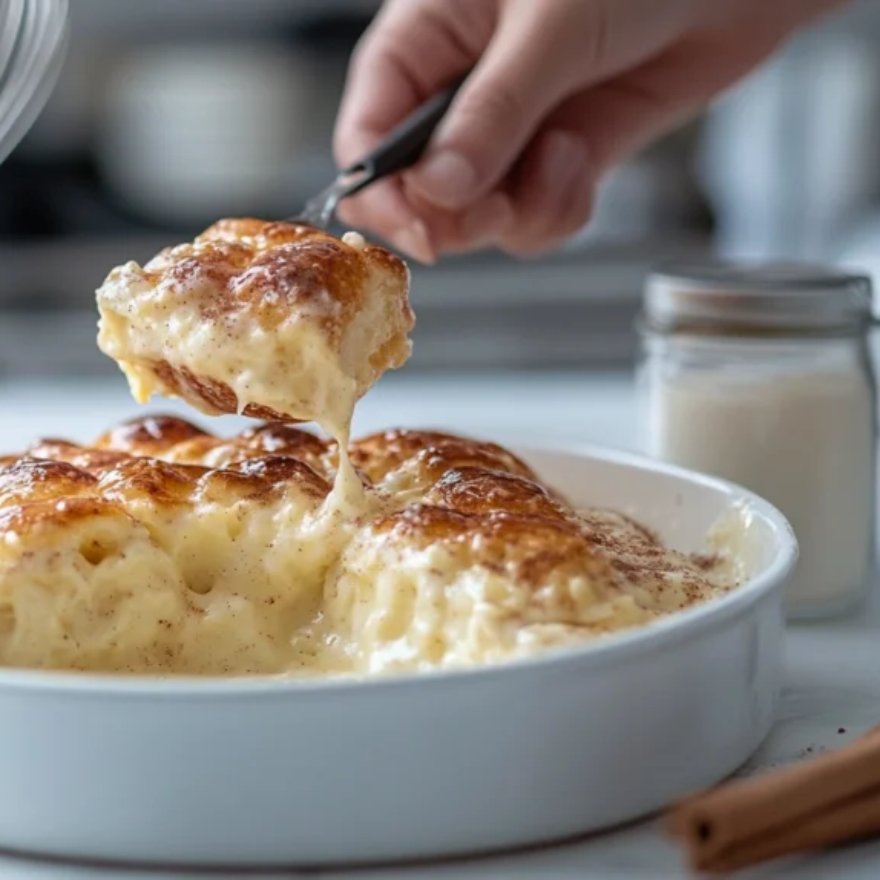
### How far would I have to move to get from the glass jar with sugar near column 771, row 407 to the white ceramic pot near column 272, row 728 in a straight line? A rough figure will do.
10 inches

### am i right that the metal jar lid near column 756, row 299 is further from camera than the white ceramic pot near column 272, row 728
yes

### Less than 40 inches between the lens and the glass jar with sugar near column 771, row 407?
yes

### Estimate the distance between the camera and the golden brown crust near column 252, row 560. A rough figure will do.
24 inches

